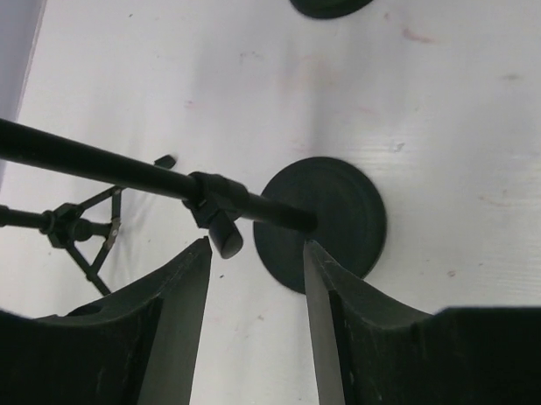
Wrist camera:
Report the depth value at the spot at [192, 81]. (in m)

0.389 meters from the camera.

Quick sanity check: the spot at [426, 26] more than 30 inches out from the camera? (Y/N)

N.

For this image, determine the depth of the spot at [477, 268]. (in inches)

About 9.7 inches.

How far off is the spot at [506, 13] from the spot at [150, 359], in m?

That's roughly 0.344 meters.

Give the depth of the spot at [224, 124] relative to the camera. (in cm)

Estimated at 35.9 centimeters.

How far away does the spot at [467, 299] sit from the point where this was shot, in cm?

Roughly 24.4 centimeters.

